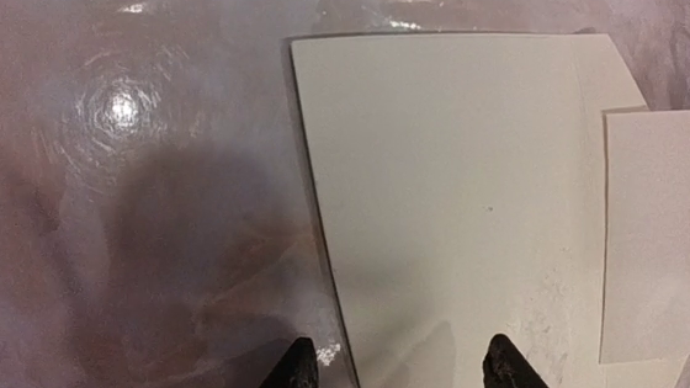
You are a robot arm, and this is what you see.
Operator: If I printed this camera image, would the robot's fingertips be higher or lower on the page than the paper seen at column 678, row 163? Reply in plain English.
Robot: In the camera image, the robot's fingertips appear lower than the paper seen at column 678, row 163.
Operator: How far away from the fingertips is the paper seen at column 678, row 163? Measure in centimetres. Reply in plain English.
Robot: Measured at the fingertips, my distance to the paper seen at column 678, row 163 is 13.1 cm.
